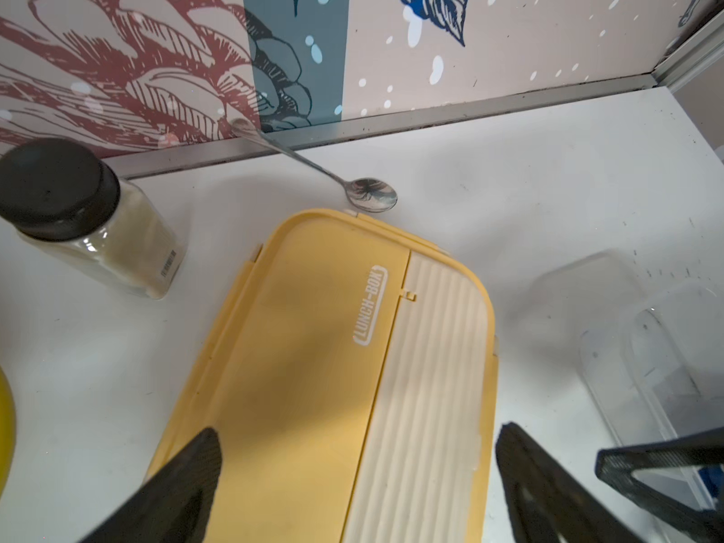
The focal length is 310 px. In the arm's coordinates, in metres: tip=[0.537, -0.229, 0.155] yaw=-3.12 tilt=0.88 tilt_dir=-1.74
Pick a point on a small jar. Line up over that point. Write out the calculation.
Small jar: pixel (85, 216)
Going straight down, the gripper lands at: (332, 426)
Offset right in the image ≈ -0.114 m
Offset up in the image ≈ 0.081 m
Image right, in the arm's axes = (cos(yaw), sin(yaw)) = (cos(-3.12), sin(-3.12)) = (-1.000, -0.022)
Image up, in the arm's axes = (-sin(yaw), cos(yaw)) = (0.022, -1.000)
Move = offset right · image right + offset up · image up = -0.114 · (-1.000, -0.022) + 0.081 · (0.022, -1.000) = (0.116, -0.078) m
Target = tip + move = (0.537, -0.229) + (0.116, -0.078) = (0.653, -0.307) m
Distance to move = √(0.116² + (-0.078)²) = 0.140 m
Lined up already (within 0.02 m)? 0.140 ≥ 0.02, so no
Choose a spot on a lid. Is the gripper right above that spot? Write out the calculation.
Lid: pixel (52, 187)
Going straight down, the gripper lands at: (332, 426)
Offset right in the image ≈ -0.126 m
Offset up in the image ≈ 0.089 m
Image right, in the arm's axes = (cos(yaw), sin(yaw)) = (cos(-3.12), sin(-3.12)) = (-1.000, -0.022)
Image up, in the arm's axes = (-sin(yaw), cos(yaw)) = (0.022, -1.000)
Move = offset right · image right + offset up · image up = -0.126 · (-1.000, -0.022) + 0.089 · (0.022, -1.000) = (0.128, -0.086) m
Target = tip + move = (0.537, -0.229) + (0.128, -0.086) = (0.665, -0.315) m
Distance to move = √(0.128² + (-0.086)²) = 0.154 m
Lined up (within 0.02 m)? 0.154 ≥ 0.02, so no
